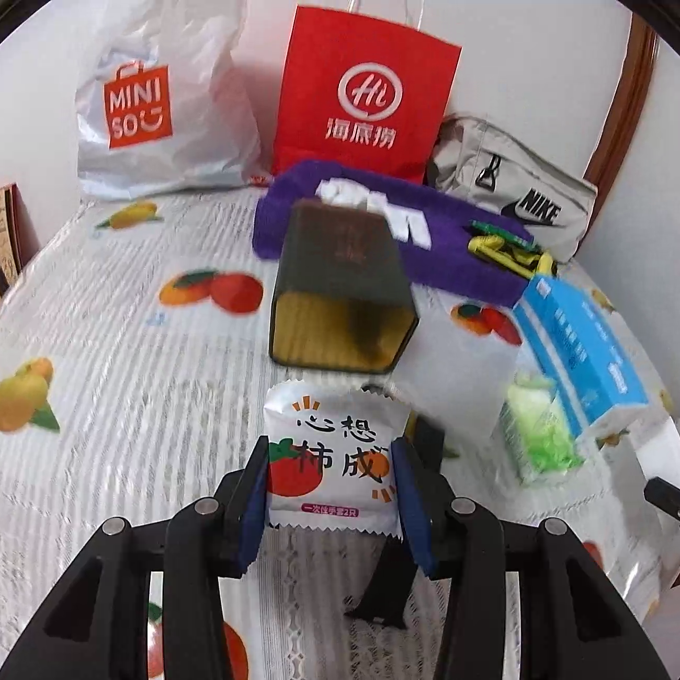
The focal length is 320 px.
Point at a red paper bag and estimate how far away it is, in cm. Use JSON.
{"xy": [334, 119], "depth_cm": 33.5}
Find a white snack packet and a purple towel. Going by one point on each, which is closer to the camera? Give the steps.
White snack packet: at (331, 475), depth ~ 10.0 cm
Purple towel: at (448, 268), depth ~ 27.5 cm
Compare the depths: 10.0 < 27.5
Closer: white snack packet
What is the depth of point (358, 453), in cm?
10.7
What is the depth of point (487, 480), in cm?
17.5
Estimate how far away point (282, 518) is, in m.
0.09
